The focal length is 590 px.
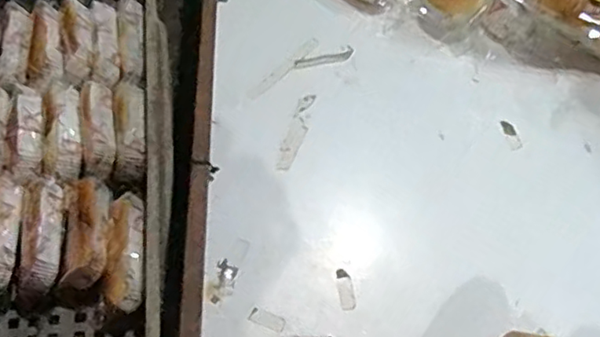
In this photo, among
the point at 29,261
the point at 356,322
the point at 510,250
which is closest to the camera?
the point at 356,322

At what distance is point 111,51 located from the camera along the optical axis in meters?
0.82

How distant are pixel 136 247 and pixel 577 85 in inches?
20.63

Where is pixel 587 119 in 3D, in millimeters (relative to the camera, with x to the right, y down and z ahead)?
(308, -50, 651)

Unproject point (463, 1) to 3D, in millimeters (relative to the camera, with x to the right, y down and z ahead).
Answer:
(184, -187, 692)

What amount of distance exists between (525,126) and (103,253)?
479mm

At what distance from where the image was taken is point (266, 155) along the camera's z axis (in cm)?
59.2

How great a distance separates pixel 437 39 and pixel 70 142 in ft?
1.51

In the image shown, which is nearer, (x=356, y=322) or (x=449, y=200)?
(x=356, y=322)

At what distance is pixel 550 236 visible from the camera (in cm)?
56.9

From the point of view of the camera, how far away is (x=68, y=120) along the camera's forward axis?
2.460ft

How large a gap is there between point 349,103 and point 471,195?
157 millimetres

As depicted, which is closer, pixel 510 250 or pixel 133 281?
pixel 510 250

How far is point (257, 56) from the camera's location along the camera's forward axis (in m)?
0.66

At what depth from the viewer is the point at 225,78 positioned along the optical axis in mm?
643

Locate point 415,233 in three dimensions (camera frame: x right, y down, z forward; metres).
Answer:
(0.108, 0.062, 0.556)

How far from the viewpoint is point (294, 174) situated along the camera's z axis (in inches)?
22.88

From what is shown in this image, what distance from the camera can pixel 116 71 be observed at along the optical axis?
0.81 meters

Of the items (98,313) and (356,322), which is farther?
(98,313)

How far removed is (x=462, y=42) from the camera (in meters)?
0.70

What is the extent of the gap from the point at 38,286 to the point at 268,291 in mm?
293

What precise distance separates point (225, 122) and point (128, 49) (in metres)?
0.29

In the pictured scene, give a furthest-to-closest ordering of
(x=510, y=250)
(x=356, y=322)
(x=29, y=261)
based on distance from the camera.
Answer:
1. (x=29, y=261)
2. (x=510, y=250)
3. (x=356, y=322)
